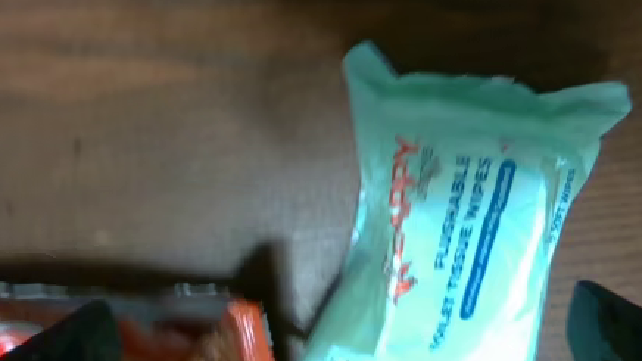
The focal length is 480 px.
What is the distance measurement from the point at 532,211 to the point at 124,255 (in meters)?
0.14

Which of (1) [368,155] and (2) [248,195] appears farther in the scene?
(2) [248,195]

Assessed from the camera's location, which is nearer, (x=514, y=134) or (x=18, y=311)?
(x=514, y=134)

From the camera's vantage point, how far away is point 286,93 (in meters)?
0.16

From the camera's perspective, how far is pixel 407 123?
0.406ft

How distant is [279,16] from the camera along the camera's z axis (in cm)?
15.6

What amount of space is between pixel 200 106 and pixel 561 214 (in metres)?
0.12

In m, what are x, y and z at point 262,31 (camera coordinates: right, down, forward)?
(-0.019, -0.049, 0.157)

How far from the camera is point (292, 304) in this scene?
177 mm

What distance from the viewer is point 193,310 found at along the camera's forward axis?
0.586 feet

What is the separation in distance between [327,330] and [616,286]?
0.10 meters

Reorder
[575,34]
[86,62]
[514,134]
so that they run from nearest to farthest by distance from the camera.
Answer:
[514,134], [575,34], [86,62]

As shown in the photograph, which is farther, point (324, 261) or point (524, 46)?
point (324, 261)

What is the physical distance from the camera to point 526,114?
126mm

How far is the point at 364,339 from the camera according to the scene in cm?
14.1

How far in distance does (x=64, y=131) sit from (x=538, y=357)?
0.620ft

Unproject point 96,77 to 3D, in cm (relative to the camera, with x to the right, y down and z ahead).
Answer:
(-7.9, -3.6, 16.8)

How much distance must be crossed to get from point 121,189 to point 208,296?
51 mm

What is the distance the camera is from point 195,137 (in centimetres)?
16.8

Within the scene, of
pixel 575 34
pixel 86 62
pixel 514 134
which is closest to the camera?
pixel 514 134

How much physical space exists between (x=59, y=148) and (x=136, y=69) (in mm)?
42

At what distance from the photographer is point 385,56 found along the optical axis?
154 mm

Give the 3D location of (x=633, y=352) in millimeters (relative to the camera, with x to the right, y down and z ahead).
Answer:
(48, 26, 72)
